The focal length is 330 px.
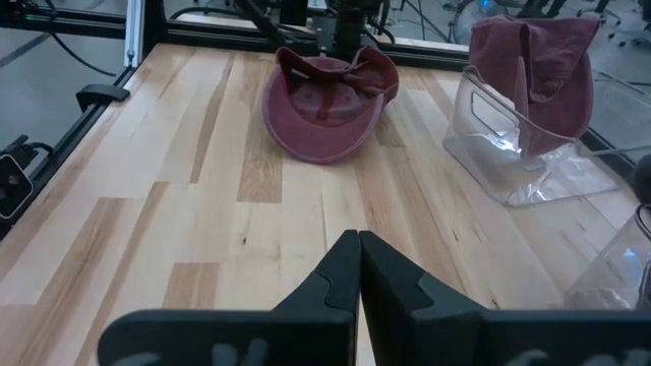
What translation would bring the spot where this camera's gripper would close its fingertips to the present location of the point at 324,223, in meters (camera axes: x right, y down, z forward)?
(-0.012, 0.021, 0.226)

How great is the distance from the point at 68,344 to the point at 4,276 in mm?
86

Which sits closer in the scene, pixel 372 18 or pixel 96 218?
pixel 96 218

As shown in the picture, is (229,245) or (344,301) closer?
(344,301)

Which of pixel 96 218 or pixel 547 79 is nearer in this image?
pixel 96 218

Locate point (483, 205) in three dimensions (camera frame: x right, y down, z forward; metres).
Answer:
(0.186, 0.025, 0.388)

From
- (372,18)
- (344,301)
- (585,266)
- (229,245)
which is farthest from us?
(372,18)

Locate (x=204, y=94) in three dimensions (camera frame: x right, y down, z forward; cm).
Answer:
(-18.2, -13.6, 49.2)

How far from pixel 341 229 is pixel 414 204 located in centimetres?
9.7

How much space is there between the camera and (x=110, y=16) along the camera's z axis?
1.984ft

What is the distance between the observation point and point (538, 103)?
45.6 cm

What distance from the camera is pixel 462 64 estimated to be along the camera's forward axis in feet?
2.282

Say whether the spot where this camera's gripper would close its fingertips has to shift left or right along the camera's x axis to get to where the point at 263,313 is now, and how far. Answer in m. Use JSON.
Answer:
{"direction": "left", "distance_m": 0.017}

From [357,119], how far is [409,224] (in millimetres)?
163

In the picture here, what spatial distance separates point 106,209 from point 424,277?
33.0cm

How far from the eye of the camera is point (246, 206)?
0.336m

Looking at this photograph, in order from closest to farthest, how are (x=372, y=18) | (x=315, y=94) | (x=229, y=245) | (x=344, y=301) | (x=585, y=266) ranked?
1. (x=344, y=301)
2. (x=229, y=245)
3. (x=585, y=266)
4. (x=315, y=94)
5. (x=372, y=18)

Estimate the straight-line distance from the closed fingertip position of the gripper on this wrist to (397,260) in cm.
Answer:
2.9

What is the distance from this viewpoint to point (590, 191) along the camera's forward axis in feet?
1.428

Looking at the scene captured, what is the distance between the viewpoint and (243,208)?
33.4 cm

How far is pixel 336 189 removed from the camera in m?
0.374

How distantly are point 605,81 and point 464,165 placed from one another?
26.4 centimetres

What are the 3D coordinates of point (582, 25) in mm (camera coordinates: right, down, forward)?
(353, -219, 450)

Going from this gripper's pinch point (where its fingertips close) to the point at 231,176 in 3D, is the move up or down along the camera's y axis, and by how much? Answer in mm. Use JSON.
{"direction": "up", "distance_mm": 28}

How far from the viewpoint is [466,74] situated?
1.337 ft

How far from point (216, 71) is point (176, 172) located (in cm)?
26.1

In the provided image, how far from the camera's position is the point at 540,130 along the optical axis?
324 millimetres
